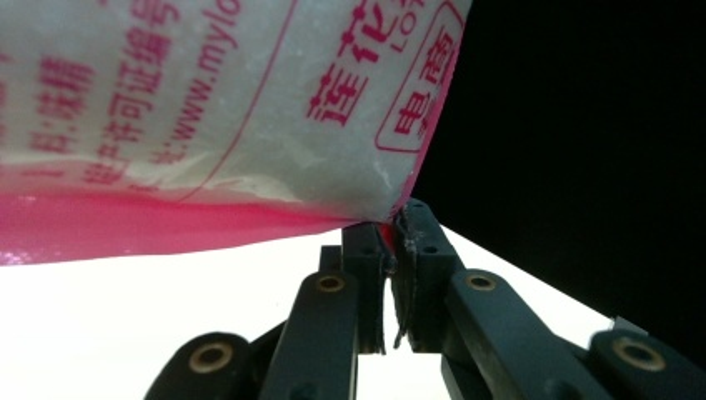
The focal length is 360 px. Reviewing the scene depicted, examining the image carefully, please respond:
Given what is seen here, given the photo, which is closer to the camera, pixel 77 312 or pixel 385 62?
pixel 385 62

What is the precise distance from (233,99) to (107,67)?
0.02 metres

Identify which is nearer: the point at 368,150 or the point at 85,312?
the point at 368,150

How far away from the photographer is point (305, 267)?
0.791 ft

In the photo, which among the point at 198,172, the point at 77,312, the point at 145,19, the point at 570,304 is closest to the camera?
the point at 145,19

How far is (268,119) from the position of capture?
77mm

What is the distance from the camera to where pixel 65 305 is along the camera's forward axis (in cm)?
17.3

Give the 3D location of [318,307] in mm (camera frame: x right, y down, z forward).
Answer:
(-6, 19, 64)

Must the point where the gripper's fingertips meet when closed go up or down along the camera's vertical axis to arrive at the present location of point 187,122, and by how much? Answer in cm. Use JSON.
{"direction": "up", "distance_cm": 2.3}

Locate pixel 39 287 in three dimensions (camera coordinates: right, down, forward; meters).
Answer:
(-0.157, 0.044, 0.179)

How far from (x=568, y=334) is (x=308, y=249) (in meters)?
0.19

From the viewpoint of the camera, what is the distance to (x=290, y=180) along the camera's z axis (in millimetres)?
93

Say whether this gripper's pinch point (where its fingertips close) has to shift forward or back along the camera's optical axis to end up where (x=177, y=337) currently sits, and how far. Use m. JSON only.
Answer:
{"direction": "forward", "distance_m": 0.058}

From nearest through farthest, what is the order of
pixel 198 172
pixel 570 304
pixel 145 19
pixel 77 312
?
1. pixel 145 19
2. pixel 198 172
3. pixel 77 312
4. pixel 570 304

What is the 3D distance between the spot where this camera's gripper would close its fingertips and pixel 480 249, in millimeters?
234

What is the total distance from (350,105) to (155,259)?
185 millimetres

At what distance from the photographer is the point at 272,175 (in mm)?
90

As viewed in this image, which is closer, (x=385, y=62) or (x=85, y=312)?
(x=385, y=62)

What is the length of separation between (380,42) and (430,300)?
5.8cm

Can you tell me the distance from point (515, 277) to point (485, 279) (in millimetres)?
244

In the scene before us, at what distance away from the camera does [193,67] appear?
0.211ft

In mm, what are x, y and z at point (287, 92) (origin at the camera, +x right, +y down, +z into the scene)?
(-14, -22, 75)

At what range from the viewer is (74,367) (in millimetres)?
148

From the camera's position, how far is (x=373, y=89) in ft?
0.28

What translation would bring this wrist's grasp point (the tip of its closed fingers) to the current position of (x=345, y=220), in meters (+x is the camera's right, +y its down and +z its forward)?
(-0.012, -0.002, -0.020)

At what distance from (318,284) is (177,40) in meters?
0.05

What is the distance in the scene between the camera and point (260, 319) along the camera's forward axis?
0.19 m
